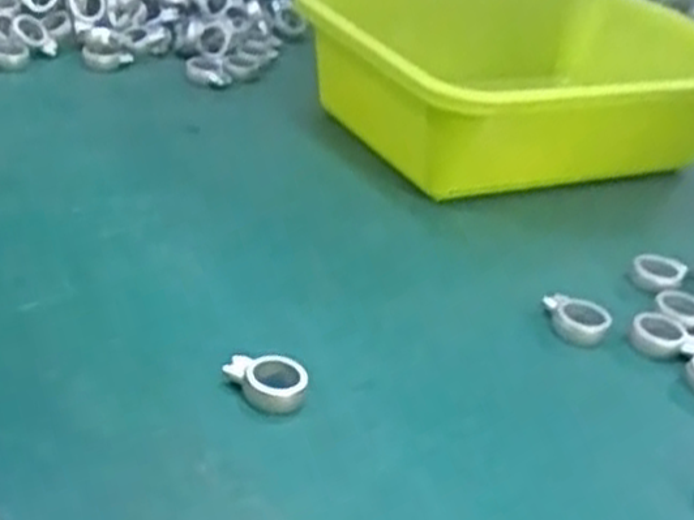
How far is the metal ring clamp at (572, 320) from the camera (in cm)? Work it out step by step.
Endpoints: (542, 301), (611, 322)
Real size ≈ 3.5 cm
Size in the image = √((611 - 542)² + (322 - 301)²) = 72 px
Focal length ≈ 990 px
Depth = focal length · real size / size in the image = 990 · 3.5 / 72 = 48.1 cm
